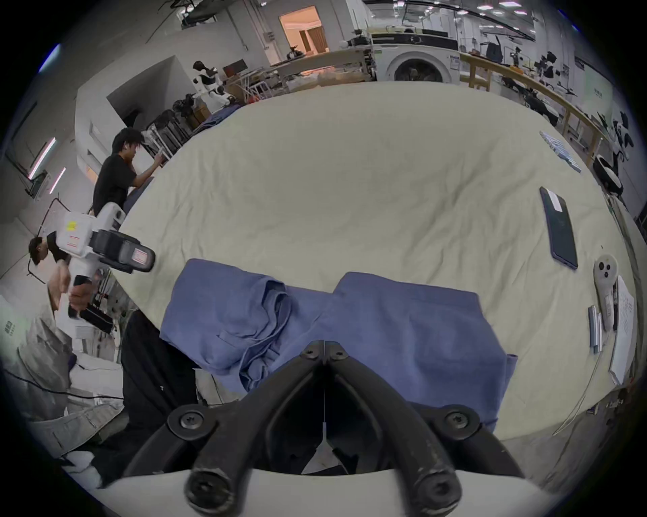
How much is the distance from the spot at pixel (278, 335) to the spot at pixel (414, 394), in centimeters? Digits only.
16.2
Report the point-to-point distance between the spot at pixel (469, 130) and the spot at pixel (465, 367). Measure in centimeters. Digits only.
50.6
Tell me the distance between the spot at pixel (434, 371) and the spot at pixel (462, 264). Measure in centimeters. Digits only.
13.1
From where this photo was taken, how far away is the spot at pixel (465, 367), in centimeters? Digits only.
14.1
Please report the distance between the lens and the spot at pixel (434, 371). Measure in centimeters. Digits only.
15.0
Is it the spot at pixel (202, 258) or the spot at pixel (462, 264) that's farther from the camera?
spot at pixel (202, 258)
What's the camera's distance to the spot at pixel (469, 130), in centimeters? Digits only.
30.6
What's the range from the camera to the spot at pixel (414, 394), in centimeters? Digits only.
14.6
